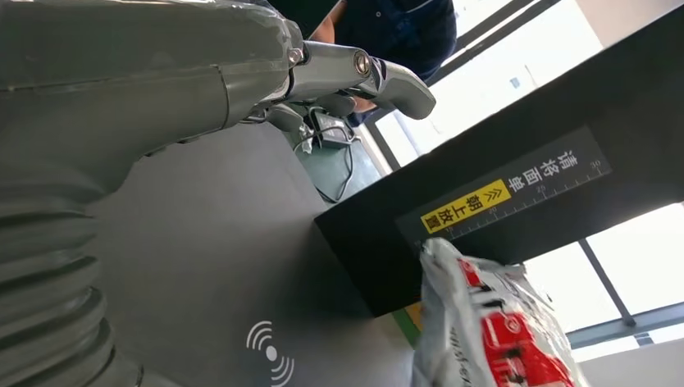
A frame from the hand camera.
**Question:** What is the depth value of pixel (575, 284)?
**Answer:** about 268 cm

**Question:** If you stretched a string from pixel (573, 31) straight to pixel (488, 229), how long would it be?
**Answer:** about 290 cm

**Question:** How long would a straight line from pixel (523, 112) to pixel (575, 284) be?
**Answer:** about 294 cm

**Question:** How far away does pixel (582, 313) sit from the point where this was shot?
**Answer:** about 273 cm

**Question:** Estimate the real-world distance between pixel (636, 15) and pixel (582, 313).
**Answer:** about 214 cm

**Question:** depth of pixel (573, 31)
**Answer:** about 254 cm

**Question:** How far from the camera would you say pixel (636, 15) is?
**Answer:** about 226 cm

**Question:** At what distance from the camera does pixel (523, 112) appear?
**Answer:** about 35 cm

